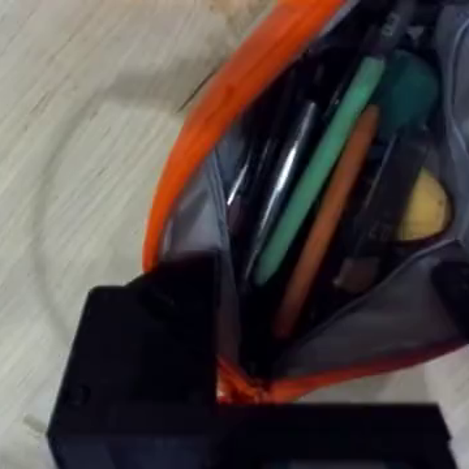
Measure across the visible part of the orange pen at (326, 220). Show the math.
Actual size ≈ 11.6 cm
Edges: (280, 338), (373, 106)
Apparent size = √((373 − 280)² + (338 − 106)²) = 250 px
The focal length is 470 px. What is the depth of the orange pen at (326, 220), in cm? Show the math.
Depth = focal length × actual size / apparent size = 470 × 11.6 / 250 = 21.8 cm
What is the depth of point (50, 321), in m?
0.276
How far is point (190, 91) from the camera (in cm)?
25.6
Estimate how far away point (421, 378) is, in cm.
26.9
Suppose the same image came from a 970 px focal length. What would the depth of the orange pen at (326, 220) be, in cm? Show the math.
Depth = focal length × actual size / apparent size = 970 × 11.6 / 250 = 45.0 cm
